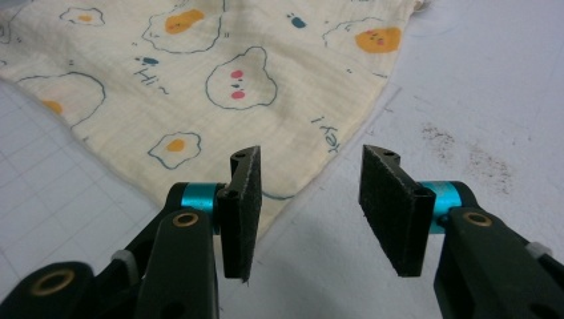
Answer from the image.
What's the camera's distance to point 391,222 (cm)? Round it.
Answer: The camera is 8 cm from point 391,222.
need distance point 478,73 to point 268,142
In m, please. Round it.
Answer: About 0.15 m apart.
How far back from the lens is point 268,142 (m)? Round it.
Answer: I'd estimate 0.17 m.
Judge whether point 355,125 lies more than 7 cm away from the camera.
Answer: Yes
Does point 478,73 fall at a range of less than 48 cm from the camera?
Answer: Yes
